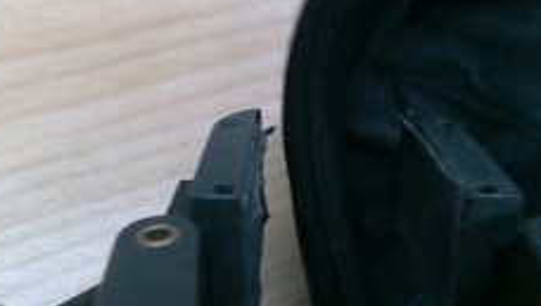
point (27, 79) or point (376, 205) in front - Point (376, 205)
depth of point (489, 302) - 3.0in
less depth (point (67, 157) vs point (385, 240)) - Point (385, 240)
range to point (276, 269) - 5.5in
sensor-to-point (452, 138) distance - 3.5in
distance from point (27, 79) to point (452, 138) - 4.8in
